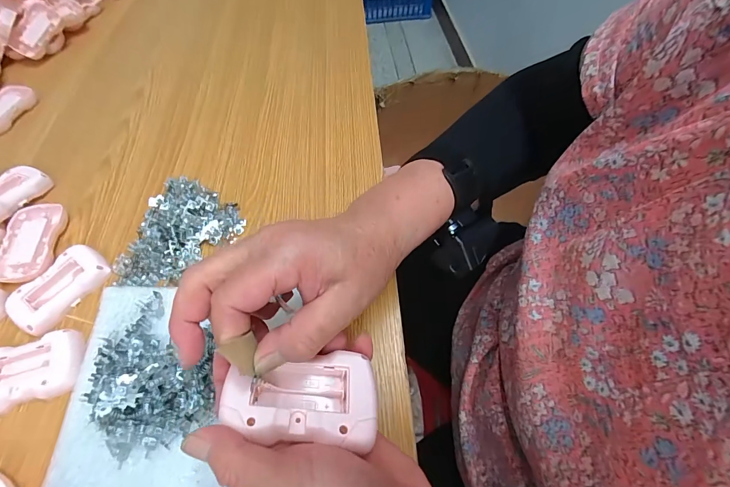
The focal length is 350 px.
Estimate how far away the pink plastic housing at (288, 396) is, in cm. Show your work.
Edge pixels: (221, 389), (376, 405)
Physical span ≈ 8.7 cm
Apparent span = √((376 − 221)² + (405 − 389)²) = 156 px
Depth = focal length × physical span ÷ apparent span = 350 × 8.7 ÷ 156 = 19.5 cm
